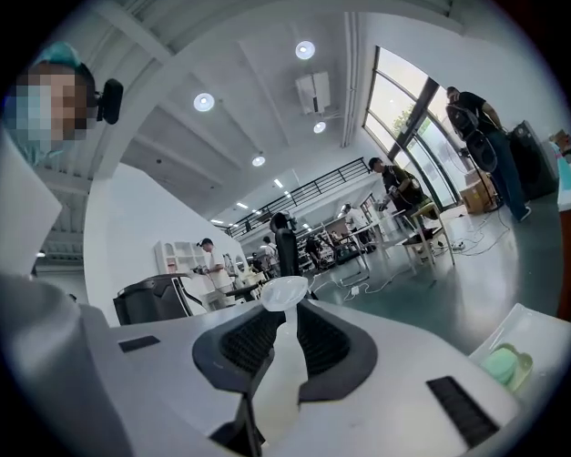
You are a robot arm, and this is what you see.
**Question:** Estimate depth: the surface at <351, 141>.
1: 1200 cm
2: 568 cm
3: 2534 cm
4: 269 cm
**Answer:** 2: 568 cm

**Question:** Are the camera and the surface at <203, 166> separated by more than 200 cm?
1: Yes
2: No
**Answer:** 1: Yes

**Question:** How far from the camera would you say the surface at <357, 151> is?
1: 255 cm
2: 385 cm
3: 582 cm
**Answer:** 3: 582 cm

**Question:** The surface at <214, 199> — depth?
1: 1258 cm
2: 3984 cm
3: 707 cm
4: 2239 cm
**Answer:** 3: 707 cm

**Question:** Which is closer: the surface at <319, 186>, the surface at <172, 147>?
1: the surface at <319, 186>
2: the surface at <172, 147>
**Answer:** 2: the surface at <172, 147>

